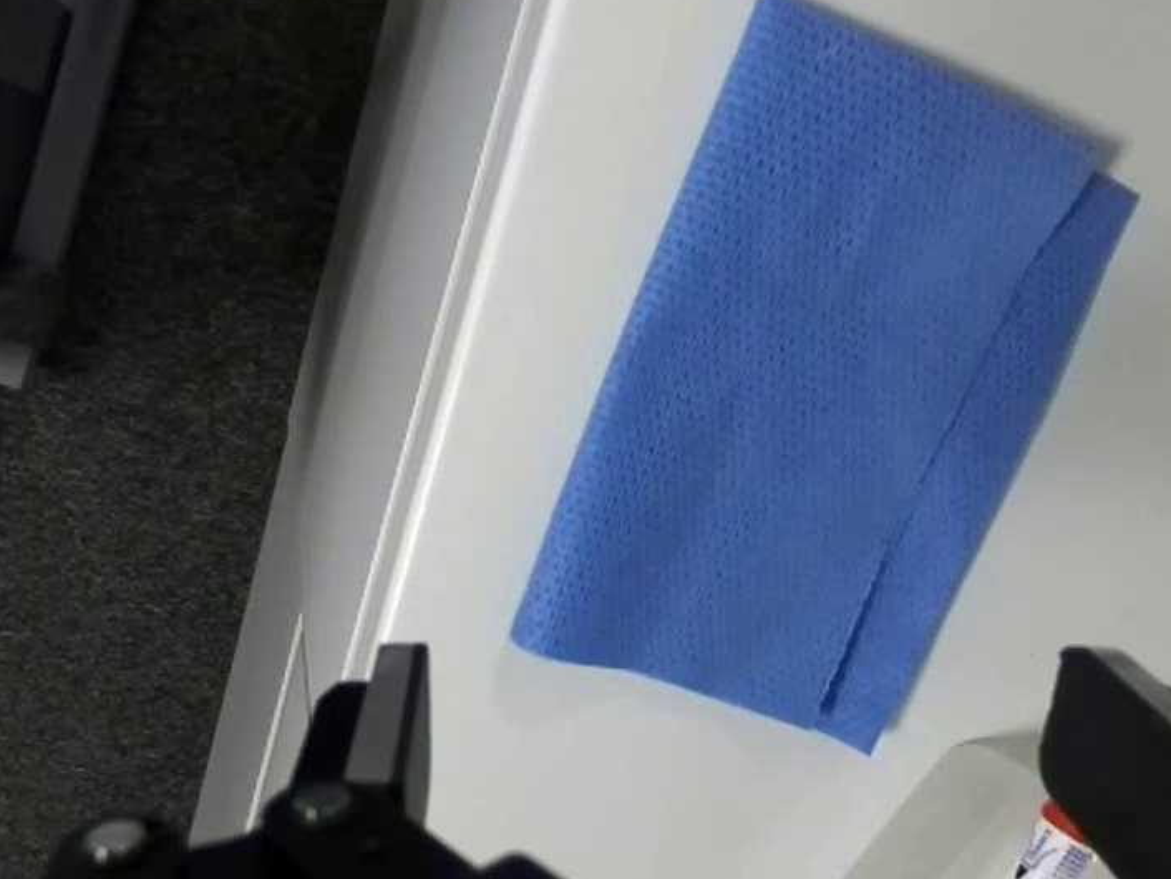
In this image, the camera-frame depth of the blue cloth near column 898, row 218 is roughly 33.4 centimeters.
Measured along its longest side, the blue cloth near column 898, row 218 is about 18.7 centimeters.
